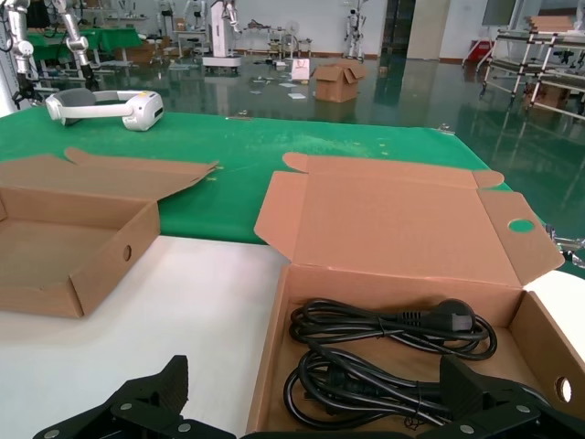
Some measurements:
Can you see whether the spot at 496,126 or the spot at 203,71 is farther from the camera? The spot at 203,71.
Would you say the spot at 403,216 or the spot at 436,134 is farther from the camera? The spot at 436,134.
Can you tell me which is farther away, the spot at 343,40 or the spot at 239,151? The spot at 343,40.
What distance separates the spot at 103,19 from the camera? 5.80 meters.
If you stretched a string from the spot at 103,19 straight to the spot at 496,126, how long would it be? 6.09 meters.
